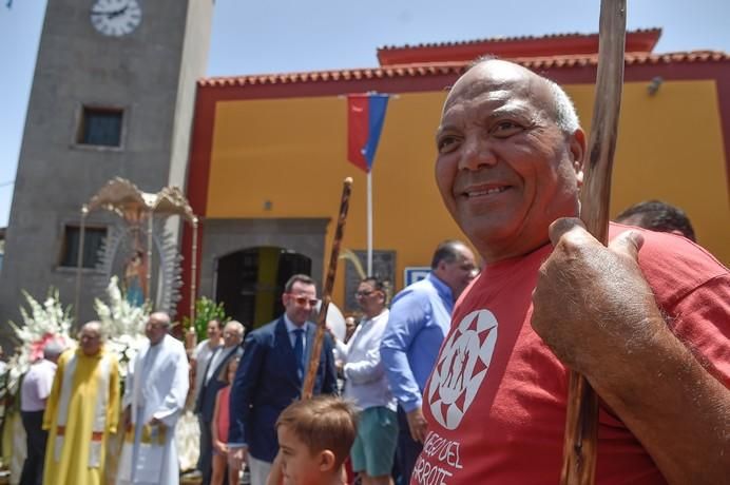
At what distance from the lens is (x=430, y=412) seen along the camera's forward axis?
1.35 meters

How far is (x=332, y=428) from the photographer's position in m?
2.68

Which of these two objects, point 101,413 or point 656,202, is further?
point 101,413

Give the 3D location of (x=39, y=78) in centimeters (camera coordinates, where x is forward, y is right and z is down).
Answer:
(1245, -705, -355)

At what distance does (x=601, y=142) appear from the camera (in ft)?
3.13

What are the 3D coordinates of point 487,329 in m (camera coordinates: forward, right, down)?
(1.24, 0.26, 0.19)

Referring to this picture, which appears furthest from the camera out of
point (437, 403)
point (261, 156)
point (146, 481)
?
point (261, 156)

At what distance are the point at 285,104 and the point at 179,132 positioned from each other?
237 centimetres

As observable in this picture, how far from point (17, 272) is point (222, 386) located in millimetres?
8278

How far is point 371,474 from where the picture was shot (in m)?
4.48

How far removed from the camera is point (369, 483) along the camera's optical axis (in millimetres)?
4594

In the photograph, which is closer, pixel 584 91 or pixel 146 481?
pixel 146 481

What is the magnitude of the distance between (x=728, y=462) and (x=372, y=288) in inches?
173

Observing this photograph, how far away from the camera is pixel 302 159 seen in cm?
1252

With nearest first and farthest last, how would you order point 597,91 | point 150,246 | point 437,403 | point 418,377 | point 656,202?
point 597,91, point 437,403, point 656,202, point 418,377, point 150,246

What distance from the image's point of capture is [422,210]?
39.2ft

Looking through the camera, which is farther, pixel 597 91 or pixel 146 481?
pixel 146 481

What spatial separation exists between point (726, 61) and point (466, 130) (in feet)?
40.2

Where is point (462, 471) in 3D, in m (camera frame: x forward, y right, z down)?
(1.13, 0.19, 0.45)

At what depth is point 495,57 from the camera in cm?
153

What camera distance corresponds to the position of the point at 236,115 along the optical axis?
12930 mm

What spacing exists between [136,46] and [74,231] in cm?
428

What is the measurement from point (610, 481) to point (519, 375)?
224mm
